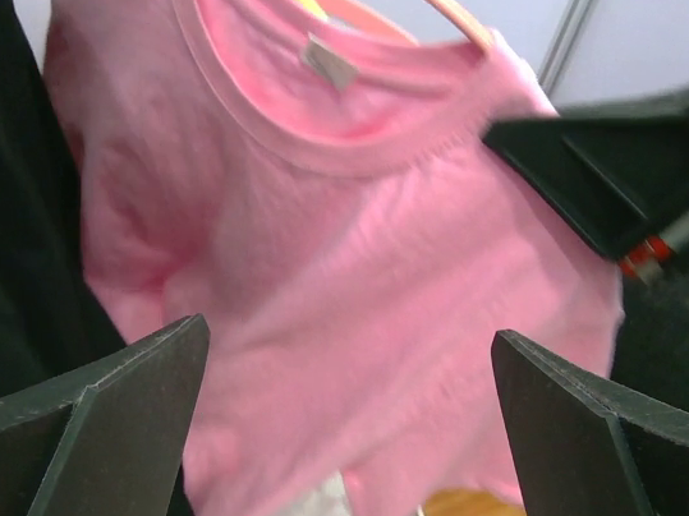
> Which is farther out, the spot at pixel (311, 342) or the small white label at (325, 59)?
The spot at pixel (311, 342).
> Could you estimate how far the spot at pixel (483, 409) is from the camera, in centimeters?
28.5 cm.
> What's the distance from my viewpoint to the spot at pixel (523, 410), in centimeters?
12.0 cm.
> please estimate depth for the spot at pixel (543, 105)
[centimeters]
22.6 cm.
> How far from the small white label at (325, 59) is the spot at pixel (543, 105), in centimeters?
11.2 cm.
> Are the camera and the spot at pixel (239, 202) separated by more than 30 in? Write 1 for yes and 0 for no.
0
